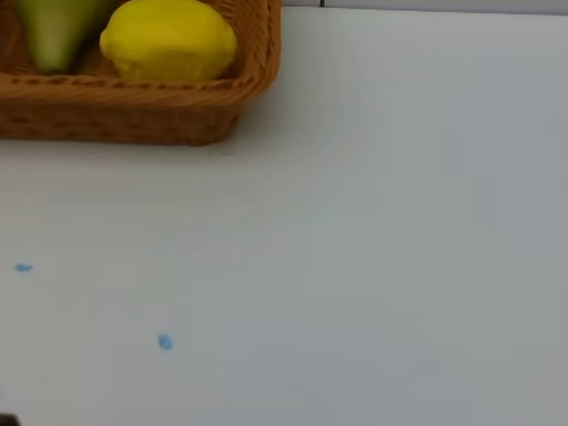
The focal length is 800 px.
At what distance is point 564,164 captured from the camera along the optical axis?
557mm

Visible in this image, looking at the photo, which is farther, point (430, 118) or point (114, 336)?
point (430, 118)

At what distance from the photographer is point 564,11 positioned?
68.0 cm

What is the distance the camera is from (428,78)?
24.29 inches

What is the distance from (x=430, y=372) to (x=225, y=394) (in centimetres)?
11.2

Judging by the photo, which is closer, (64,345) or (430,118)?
(64,345)

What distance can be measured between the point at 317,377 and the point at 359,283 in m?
0.071

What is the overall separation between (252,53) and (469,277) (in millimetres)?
210

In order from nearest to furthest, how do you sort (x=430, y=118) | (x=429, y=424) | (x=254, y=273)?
(x=429, y=424) → (x=254, y=273) → (x=430, y=118)

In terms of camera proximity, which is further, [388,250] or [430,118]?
[430,118]

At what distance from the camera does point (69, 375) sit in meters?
0.427

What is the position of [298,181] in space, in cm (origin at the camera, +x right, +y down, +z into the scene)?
(1.0, -2.1, 53.5)

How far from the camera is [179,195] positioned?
52.1 cm

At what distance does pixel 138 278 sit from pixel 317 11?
307 mm

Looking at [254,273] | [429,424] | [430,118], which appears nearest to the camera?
[429,424]

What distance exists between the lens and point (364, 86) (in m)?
0.607

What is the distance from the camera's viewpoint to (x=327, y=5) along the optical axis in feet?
2.225

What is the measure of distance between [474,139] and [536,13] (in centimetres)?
17.7

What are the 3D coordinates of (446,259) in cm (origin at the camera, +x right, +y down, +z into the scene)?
(10.0, 2.9, 49.3)

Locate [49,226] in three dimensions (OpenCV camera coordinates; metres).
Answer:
(-0.142, 0.009, 0.498)

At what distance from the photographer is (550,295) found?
0.477 metres

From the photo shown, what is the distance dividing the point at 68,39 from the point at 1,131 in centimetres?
7.8

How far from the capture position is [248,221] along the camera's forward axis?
1.666 feet
